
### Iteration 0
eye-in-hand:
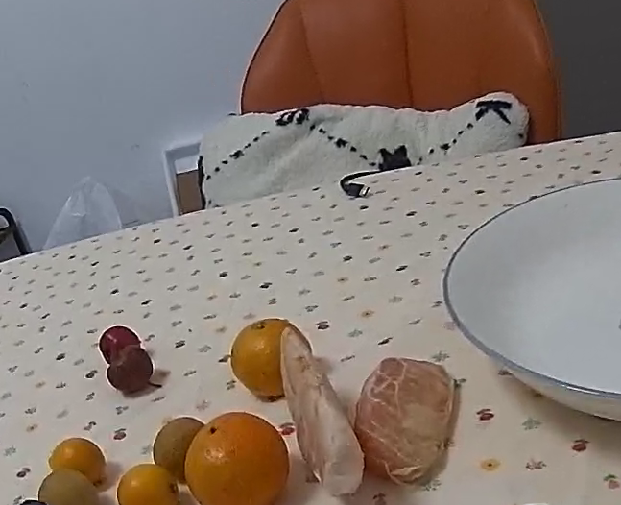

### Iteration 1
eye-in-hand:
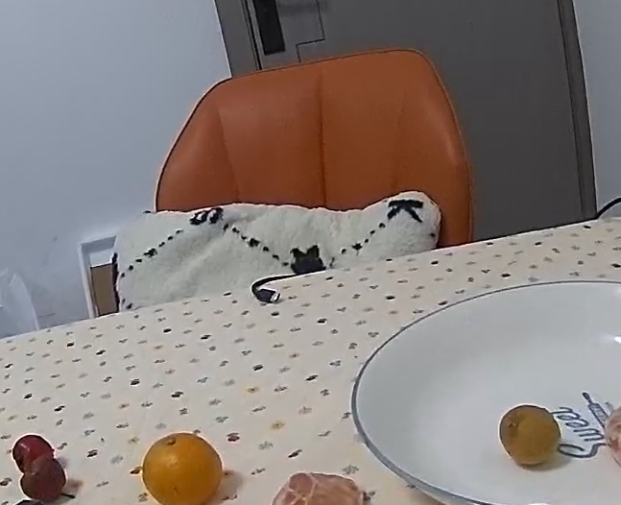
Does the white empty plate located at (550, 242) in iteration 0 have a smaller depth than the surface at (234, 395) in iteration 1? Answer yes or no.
Yes.
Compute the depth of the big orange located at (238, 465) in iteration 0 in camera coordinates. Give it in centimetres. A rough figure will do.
27
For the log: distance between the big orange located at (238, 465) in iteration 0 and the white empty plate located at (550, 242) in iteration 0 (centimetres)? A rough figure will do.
21
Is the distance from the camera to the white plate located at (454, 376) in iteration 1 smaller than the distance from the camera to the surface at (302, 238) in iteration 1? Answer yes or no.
Yes.
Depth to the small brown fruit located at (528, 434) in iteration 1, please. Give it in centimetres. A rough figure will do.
31
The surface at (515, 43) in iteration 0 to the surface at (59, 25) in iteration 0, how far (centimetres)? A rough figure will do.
135
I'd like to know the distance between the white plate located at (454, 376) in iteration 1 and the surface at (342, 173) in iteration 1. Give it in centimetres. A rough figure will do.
71
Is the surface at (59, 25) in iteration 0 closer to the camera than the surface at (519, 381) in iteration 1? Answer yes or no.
No.
